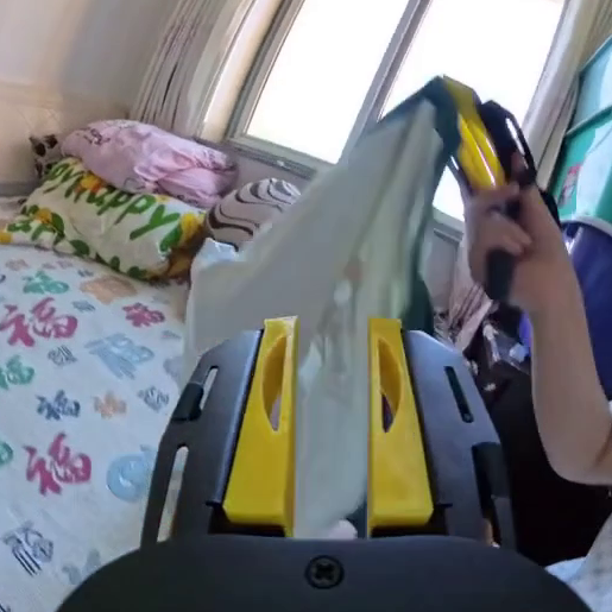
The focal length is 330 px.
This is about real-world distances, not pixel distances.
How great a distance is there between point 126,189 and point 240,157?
606 millimetres

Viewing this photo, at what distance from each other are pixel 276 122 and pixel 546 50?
4.918 feet

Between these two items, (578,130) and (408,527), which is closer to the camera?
(408,527)

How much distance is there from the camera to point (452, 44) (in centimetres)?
124.8

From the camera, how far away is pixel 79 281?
1.012m

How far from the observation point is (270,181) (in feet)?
4.184

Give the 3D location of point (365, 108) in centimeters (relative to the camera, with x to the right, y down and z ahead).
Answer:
(27.6, -97.3, 146.3)

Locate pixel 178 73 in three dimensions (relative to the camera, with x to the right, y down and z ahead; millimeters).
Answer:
(-757, -1329, 1581)

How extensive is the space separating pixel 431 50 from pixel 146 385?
1842mm

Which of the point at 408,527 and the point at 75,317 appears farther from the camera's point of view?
the point at 75,317

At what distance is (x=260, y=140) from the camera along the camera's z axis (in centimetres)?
174.1

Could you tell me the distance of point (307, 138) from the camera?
5.494 feet

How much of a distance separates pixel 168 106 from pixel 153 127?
12.67 inches

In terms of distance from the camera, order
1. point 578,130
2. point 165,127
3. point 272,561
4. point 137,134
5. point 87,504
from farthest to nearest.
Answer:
point 165,127, point 137,134, point 578,130, point 87,504, point 272,561

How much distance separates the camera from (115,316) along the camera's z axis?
928 mm

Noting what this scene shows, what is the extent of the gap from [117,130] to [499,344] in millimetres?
1788

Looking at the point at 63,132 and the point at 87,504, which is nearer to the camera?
the point at 87,504

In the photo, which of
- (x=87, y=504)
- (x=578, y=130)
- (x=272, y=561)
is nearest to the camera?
(x=272, y=561)

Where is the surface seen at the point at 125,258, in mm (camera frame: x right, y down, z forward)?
(-688, -180, 1165)

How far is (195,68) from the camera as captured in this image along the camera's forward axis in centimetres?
153.9

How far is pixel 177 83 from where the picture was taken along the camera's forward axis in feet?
5.251

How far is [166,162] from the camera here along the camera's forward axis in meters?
1.279

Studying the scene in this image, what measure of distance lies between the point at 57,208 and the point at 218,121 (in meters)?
1.017
